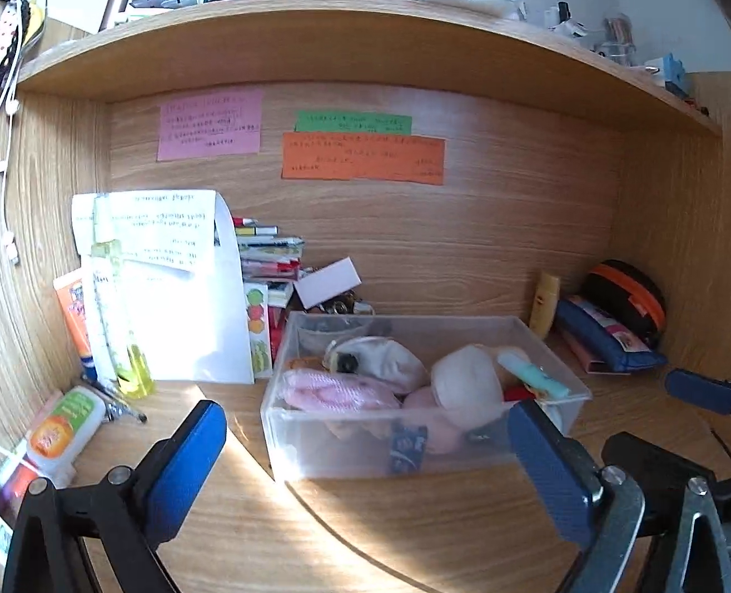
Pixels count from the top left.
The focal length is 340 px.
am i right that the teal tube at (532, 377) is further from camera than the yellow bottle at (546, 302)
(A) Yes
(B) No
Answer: (B) No
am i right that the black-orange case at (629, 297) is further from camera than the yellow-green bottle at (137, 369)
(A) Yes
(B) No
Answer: (A) Yes
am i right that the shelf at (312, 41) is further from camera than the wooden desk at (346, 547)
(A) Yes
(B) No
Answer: (A) Yes
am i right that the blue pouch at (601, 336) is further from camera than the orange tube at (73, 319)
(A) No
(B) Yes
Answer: (B) Yes
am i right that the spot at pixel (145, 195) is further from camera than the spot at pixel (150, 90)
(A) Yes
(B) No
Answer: (B) No
